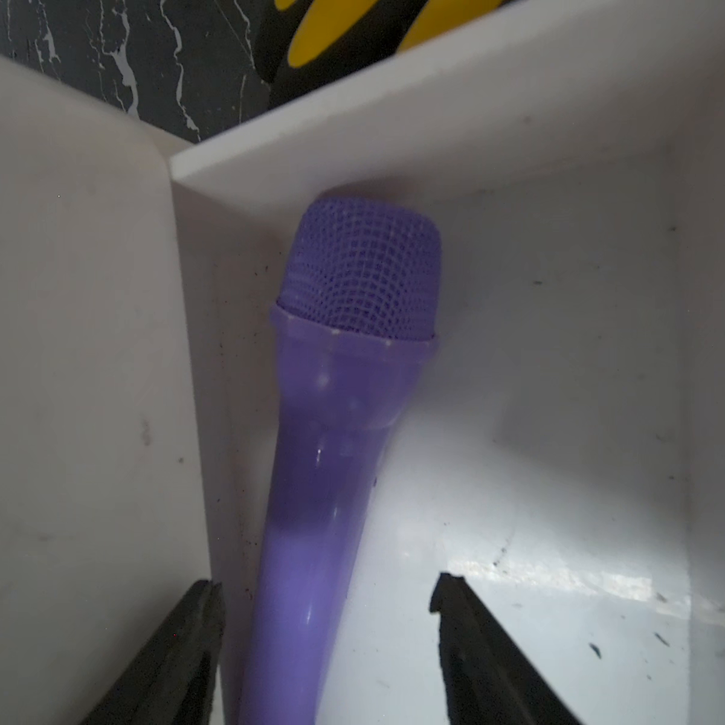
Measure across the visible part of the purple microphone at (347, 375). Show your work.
Actual span: about 15.8 cm
Endpoints: (321, 687), (363, 199)
Span in pixels = sqrt((363 - 321)^2 + (687 - 199)^2) = 490 px
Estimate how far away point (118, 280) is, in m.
0.085
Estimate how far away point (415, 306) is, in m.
0.106
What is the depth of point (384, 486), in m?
0.165
